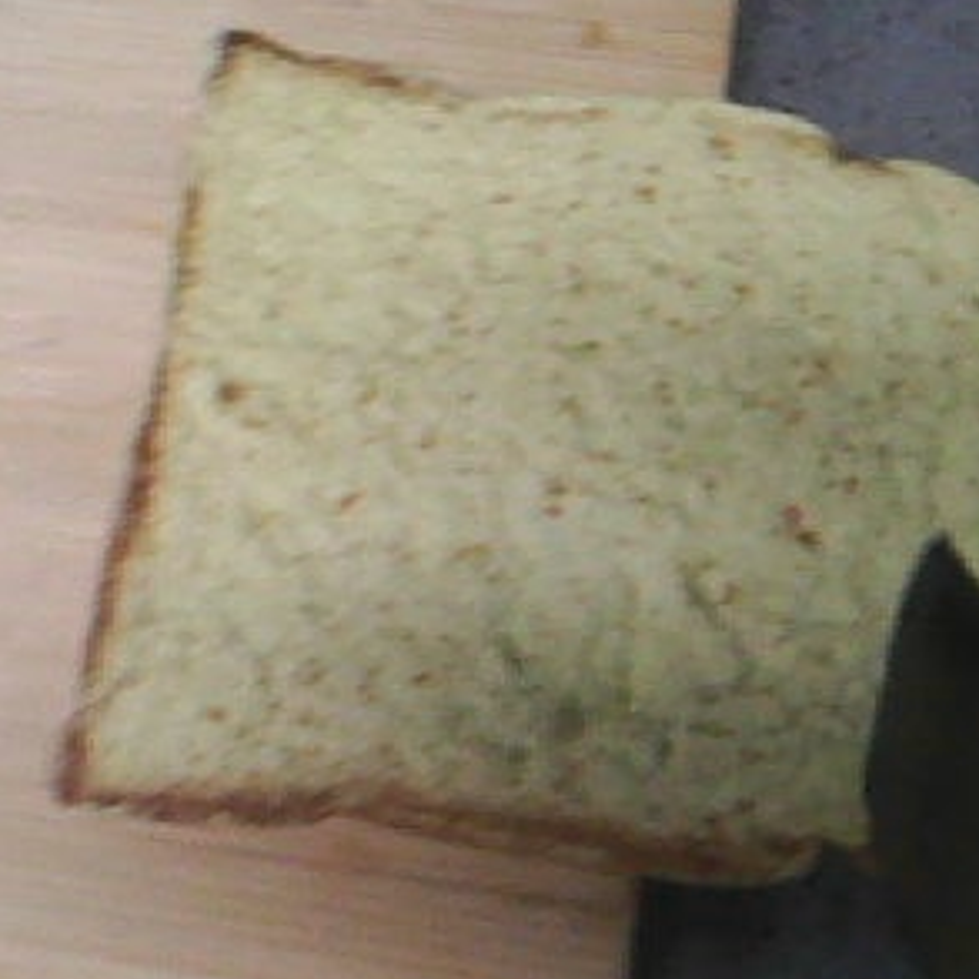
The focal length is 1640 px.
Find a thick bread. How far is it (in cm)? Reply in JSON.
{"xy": [563, 436], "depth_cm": 24.6}
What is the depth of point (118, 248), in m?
0.274
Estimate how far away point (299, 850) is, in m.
0.246
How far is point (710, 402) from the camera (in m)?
0.244
